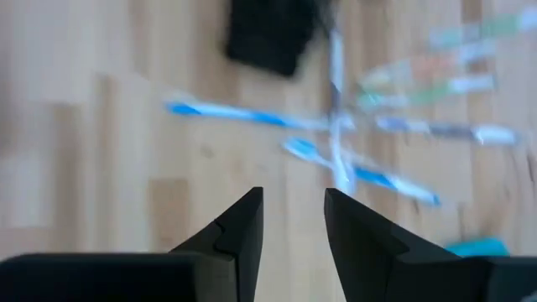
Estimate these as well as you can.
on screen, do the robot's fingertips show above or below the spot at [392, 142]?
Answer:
In the photo, the robot's fingertips are below the spot at [392, 142].
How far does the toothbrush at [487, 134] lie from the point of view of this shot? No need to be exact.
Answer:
That's 31 cm.
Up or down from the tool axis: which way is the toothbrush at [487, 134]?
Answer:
It's down.
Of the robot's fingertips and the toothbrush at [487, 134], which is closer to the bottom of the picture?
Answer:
The robot's fingertips are closer to the bottom edge than the toothbrush at [487, 134].
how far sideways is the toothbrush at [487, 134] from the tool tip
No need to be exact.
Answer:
It's 24 cm to the right.
